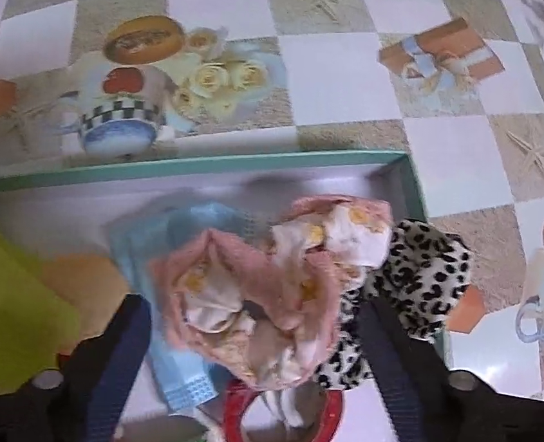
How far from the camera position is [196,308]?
151 mm

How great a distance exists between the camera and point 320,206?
0.526 ft

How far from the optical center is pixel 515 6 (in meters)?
0.258

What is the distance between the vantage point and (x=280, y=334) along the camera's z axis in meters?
0.148

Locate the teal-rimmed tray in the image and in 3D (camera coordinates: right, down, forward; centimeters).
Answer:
(153, 165), at (-5.5, -2.5, 17.6)

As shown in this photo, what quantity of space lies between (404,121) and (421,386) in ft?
0.593

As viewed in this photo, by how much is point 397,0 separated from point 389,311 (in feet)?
0.786

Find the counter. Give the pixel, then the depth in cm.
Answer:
(341, 59), 22.7 cm

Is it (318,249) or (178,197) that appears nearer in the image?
(318,249)

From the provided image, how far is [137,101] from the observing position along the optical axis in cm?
21.1

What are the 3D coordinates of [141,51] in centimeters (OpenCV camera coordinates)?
(-8.0, -10.4, 21.8)

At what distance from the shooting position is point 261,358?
5.74 inches

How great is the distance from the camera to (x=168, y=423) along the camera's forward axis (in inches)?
6.81

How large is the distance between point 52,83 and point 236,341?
0.627 feet

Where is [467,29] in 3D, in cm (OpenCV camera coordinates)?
(14.9, -14.0, 24.5)

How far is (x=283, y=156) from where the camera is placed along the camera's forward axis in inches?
7.24

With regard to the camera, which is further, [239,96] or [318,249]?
[239,96]

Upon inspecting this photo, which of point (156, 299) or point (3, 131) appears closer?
point (156, 299)

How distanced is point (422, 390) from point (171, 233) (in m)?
0.127
